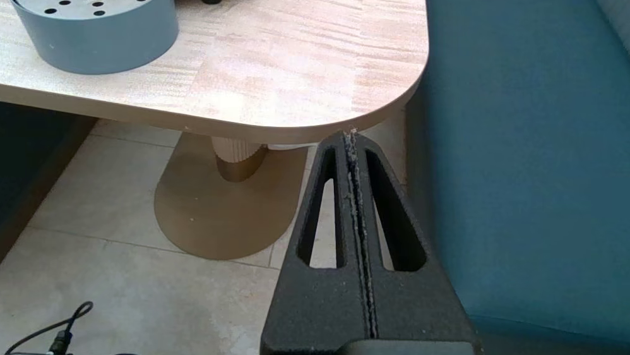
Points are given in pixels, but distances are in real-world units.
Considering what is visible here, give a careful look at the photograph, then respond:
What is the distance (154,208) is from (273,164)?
0.338 meters

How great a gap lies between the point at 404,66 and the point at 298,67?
3.82 inches

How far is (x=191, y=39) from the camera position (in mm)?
367

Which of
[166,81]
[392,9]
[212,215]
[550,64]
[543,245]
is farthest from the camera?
[212,215]

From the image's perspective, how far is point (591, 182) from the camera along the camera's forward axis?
0.664 metres

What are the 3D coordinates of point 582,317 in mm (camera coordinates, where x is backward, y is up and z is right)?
(-537, -182, 348)

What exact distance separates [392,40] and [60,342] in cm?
86.1

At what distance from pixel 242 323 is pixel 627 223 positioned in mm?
739

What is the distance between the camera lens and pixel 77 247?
97.3 cm

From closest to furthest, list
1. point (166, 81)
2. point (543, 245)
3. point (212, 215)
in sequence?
point (166, 81), point (543, 245), point (212, 215)

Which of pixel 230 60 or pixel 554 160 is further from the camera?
pixel 554 160

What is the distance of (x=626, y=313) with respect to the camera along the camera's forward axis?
1.779ft

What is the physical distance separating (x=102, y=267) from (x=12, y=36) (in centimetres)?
72.2

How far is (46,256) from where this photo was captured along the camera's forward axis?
0.955 m

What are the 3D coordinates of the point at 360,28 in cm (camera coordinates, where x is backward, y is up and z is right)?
(-39.7, 14.7, 4.4)

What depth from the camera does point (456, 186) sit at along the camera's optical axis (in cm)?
64.5

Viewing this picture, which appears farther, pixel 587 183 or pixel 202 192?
pixel 202 192

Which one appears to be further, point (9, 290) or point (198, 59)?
point (9, 290)

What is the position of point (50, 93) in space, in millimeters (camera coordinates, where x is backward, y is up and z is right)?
(-312, 66, -208)

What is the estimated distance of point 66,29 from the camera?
0.950 ft

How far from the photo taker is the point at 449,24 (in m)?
0.921

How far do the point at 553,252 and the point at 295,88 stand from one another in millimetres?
467

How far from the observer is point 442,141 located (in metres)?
0.714
